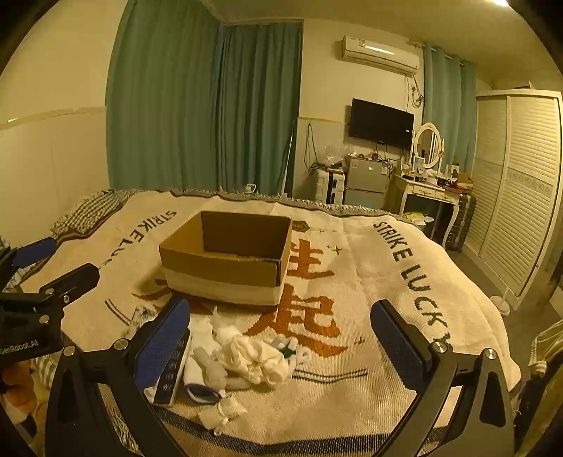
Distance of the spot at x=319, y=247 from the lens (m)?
0.57

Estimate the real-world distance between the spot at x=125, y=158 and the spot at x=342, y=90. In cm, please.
208

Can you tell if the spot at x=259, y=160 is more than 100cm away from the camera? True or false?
true

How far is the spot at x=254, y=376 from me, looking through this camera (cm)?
23

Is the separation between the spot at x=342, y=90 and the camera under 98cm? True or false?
false

